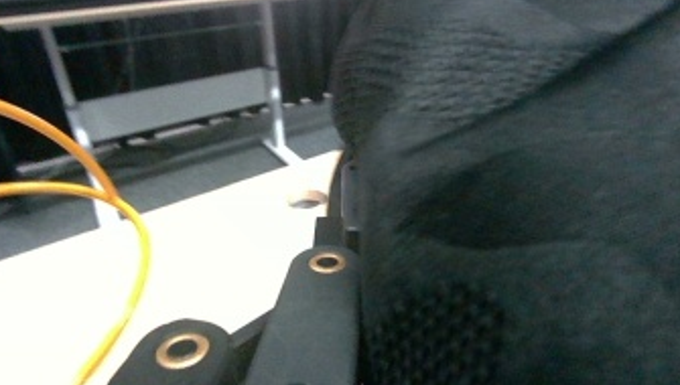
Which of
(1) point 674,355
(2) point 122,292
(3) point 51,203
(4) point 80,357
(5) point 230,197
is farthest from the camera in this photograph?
(3) point 51,203

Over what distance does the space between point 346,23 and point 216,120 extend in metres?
0.891

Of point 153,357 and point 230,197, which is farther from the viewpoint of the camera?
point 230,197

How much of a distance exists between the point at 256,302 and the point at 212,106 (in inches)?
60.65

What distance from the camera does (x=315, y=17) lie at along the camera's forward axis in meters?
2.283

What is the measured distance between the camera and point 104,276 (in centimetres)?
42.5

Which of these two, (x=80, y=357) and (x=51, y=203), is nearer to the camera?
(x=80, y=357)

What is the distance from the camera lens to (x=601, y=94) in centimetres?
5.7

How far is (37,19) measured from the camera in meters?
0.897

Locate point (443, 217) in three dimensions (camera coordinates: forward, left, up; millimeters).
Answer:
(60, -14, -3)

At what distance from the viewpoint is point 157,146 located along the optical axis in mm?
2113

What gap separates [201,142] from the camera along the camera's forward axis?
215.1cm

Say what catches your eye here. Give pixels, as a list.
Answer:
- mesh cloth [559, 240]

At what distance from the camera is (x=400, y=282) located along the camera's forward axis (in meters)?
0.064

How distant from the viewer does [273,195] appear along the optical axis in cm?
54.6

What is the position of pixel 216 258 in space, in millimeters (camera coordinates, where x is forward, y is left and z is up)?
(445, 125, -66)

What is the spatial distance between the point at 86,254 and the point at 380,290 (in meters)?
0.474

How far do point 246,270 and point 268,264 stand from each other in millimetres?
22
